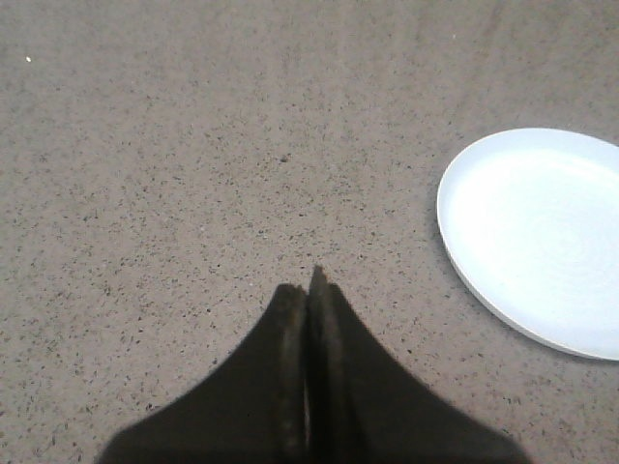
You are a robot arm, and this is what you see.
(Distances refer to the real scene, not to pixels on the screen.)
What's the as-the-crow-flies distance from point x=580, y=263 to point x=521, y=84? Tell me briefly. roughly 196 millimetres
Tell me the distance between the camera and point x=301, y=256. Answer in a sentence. I'd say 317 millimetres.
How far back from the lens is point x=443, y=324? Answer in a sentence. I'd estimate 289 millimetres.
